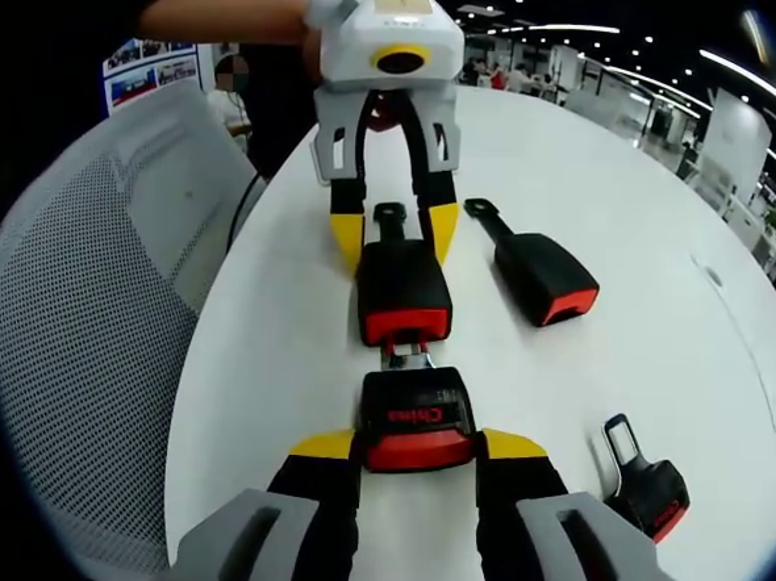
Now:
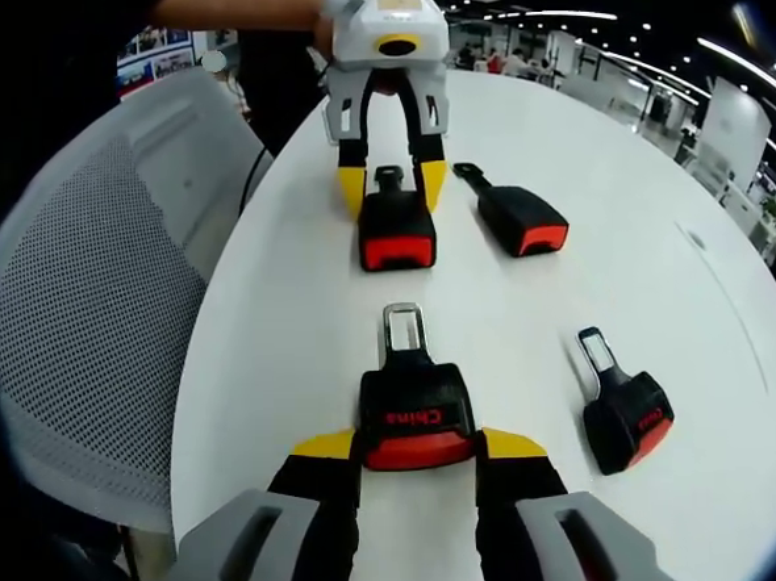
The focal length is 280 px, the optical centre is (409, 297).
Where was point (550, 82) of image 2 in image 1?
[553, 97]
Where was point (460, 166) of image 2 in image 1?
[473, 202]
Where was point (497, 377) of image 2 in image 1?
hidden
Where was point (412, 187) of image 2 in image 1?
[418, 234]
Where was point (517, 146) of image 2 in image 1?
[532, 176]
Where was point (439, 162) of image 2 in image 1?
[450, 205]
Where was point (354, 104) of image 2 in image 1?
[348, 135]
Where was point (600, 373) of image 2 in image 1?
[622, 467]
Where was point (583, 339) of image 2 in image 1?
[609, 430]
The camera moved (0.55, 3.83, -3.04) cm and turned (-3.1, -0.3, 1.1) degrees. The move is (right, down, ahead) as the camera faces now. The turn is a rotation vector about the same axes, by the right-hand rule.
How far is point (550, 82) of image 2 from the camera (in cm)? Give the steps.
Match in image 1: (553, 97)
Lens distortion: too large to triangulate
Depth: about 318.5 cm
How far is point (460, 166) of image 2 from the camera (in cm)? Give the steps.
Match in image 1: (473, 202)
Lens distortion: too large to triangulate
Depth: about 29.1 cm
